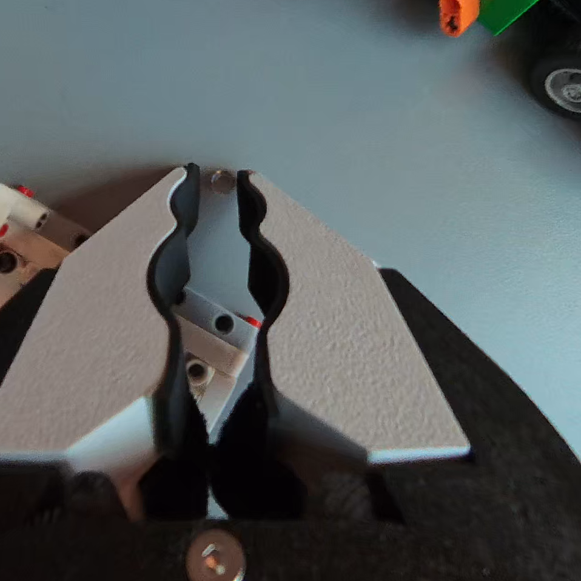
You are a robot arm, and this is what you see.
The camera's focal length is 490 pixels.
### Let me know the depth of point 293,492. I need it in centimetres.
15.7

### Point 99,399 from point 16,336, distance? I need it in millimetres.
21

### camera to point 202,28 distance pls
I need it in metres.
0.148

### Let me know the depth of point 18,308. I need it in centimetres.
8.1

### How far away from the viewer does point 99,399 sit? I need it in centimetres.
7.0

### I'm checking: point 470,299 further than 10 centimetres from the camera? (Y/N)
Y

